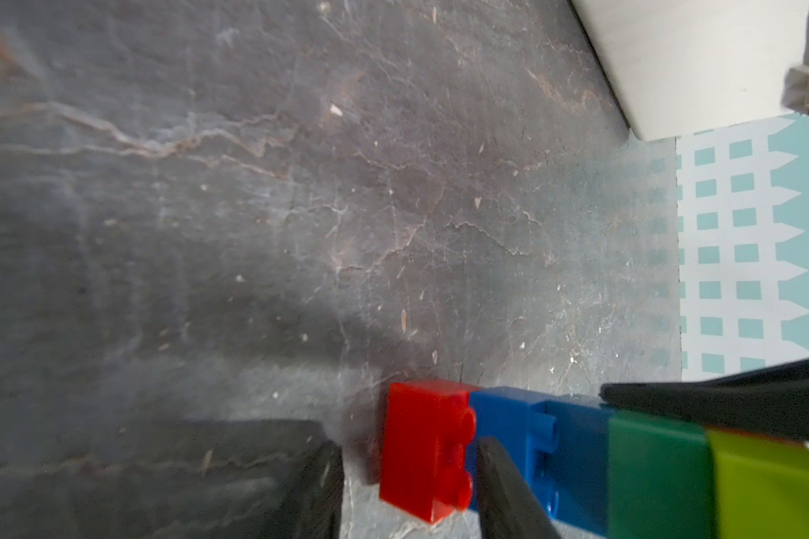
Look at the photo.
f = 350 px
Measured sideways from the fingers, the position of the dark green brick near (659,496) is 5.9 cm to the right.
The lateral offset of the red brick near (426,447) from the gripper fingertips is 0.6 cm to the right.
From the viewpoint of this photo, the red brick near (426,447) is 9.9 cm away.
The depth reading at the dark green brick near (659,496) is 8.1 cm.
